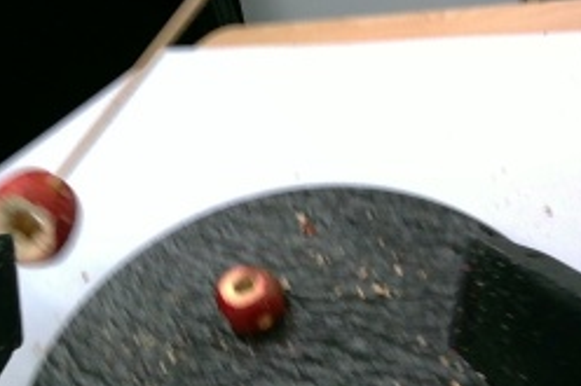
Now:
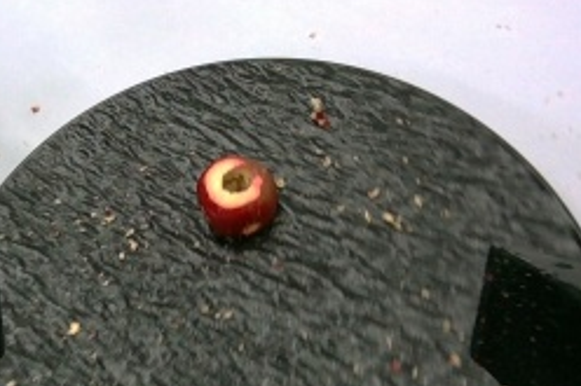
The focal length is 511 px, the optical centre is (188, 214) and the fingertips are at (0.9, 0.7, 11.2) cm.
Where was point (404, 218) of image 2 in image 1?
[390, 286]
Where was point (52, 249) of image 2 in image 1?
[105, 372]
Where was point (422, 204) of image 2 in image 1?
[402, 272]
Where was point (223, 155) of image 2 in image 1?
[230, 268]
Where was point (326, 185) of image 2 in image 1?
[323, 278]
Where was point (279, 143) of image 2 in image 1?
[280, 255]
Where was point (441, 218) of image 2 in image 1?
[420, 279]
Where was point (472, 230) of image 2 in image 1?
[446, 280]
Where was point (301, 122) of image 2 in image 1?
[293, 235]
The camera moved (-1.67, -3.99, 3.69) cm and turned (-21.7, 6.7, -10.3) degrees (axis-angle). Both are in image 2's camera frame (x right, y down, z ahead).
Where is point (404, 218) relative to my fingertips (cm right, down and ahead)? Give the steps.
Match in image 1: (390, 286)
Lens distortion: small
Without the rotation = (390, 286) rotated by (21.7, -6.7, 10.3) degrees = (326, 121)
Parallax in y = 121 − 218 = -97 px
Pixels from centre = 121 − 214 = -93 px
Depth = (focal length × move down − pixels from centre × move ahead) / parallax = (511 × (-3.99) − (-93) × 3.69) / (-97) = (-2038.89 − (-343.17)) / (-97) = -1695.72 / (-97) = 17.5 cm
Right of the camera = (x − centre x) × depth / focal length = (404 − 188) × 17.5 / 511 = 7.4 cm
Down from the camera = (y − centre y) × depth / focal length = (218 − 214) × 17.5 / 511 = 0.1 cm
From the fingertips = (right, down, depth) − fingertips = (7.4, 0.1, 17.5) − (0.9, 0.7, 11.2) = (6.5, -0.6, 6.3) cm
Would the fingertips close on that exact spot? no
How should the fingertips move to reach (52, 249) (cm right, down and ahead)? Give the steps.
Match in image 1: (105, 372)
Lens distortion: small
Without the rotation = (105, 372) rotated by (21.7, -6.7, 10.3) degrees = (37, 153)
Parallax in y = 153 − 249 = -96 px
Pixels from centre = 153 − 214 = -61 px
Depth = (focal length × move down − pixels from centre × move ahead) / parallax = (511 × (-3.99) − (-61) × 3.69) / (-96) = (-2038.89 − (-225.09)) / (-96) = -1813.8 / (-96) = 18.9 cm
Right of the camera = (x − centre x) × depth / focal length = (52 − 188) × 18.9 / 511 = -5.0 cm
Down from the camera = (y − centre y) × depth / focal length = (249 − 214) × 18.9 / 511 = 1.3 cm
From the fingertips = (right, down, depth) − fingertips = (-5.0, 1.3, 18.9) − (0.9, 0.7, 11.2) = (-5.9, 0.6, 7.7) cm
Would the fingertips close on that exact spot? no
